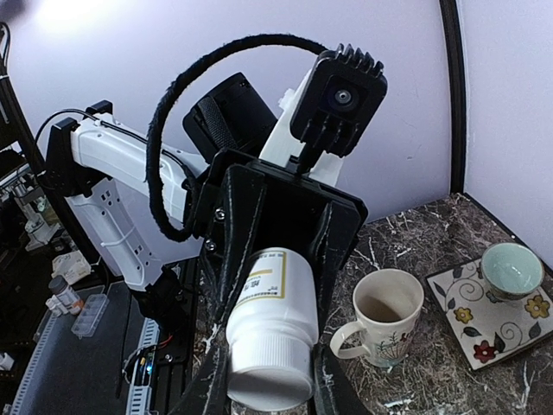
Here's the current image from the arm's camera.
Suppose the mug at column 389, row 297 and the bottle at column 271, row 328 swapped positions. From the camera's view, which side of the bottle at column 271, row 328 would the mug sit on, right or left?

left

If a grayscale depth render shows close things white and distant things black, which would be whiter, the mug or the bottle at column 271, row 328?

the bottle

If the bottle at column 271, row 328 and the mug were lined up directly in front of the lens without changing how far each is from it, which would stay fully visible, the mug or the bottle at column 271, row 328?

the bottle

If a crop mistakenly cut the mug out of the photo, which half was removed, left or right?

right

